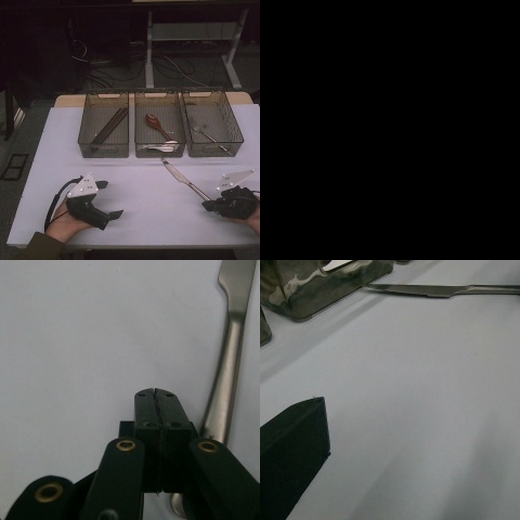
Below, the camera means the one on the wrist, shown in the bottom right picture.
**Question:** Give me the range from the camera to the spot at pixel (268, 310). Give it in centimetres.
**Answer:** 23.2

**Question:** Tell me the distance from the viewpoint to the spot at pixel (334, 508). Give it in centimetres.
**Answer:** 12.3

**Question:** Find which of the knife at (452, 289) and the spot at pixel (270, 400) lies farther from the camera.
**Answer:** knife at (452, 289)

**Question:** Need depth of the spot at pixel (338, 338) from the camera. Give it in centimetres.
**Answer:** 20.8

**Question:** Find the depth of the spot at pixel (330, 478). Give it in centimetres.
**Answer:** 13.2

